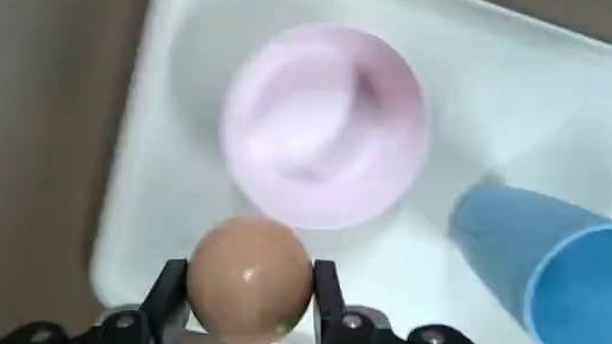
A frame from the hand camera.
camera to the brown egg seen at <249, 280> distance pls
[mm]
The range from the camera to the brown egg seen at <249, 280> is 137 millimetres.
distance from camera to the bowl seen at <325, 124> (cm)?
From where the picture was taken, the bowl seen at <325, 124> is about 28.6 centimetres away.
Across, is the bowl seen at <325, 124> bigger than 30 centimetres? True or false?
false
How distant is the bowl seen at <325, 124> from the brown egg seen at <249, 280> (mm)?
Between the brown egg seen at <249, 280> and the bowl seen at <325, 124>, the distance is 163 millimetres.
